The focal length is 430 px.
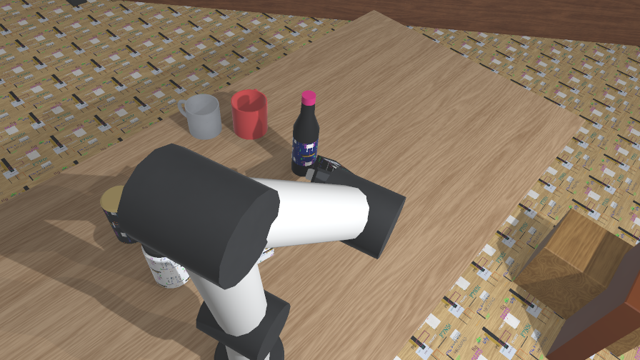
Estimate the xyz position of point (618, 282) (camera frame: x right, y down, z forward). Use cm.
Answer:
(106.6, 36.7, 154.7)

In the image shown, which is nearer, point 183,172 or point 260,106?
point 183,172

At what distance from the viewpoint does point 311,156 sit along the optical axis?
3.345 feet

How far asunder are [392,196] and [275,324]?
9.38 inches

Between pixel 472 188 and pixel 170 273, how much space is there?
735mm

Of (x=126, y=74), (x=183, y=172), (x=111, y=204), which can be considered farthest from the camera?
(x=126, y=74)

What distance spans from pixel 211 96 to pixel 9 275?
0.581m

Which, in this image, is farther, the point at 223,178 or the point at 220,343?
the point at 220,343

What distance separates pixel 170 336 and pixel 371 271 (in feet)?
1.357

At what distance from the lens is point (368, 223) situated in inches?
21.30

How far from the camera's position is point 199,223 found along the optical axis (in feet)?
1.071

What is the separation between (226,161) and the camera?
1.080 m

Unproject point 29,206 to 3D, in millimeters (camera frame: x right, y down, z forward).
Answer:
(-637, 57, 949)

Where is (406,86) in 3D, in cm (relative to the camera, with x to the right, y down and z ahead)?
(26.6, -28.8, 133.7)

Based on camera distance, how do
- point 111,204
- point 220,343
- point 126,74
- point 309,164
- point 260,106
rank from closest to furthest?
1. point 220,343
2. point 111,204
3. point 309,164
4. point 260,106
5. point 126,74

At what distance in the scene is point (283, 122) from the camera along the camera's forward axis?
1.188 m

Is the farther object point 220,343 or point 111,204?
point 111,204

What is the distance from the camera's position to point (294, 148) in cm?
100.7

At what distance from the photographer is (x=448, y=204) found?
104.8 cm

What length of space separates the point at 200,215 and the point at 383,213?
0.891 ft

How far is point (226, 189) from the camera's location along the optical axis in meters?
0.339

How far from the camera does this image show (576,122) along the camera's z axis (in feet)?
4.237

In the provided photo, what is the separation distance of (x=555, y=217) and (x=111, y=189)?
2.121 metres
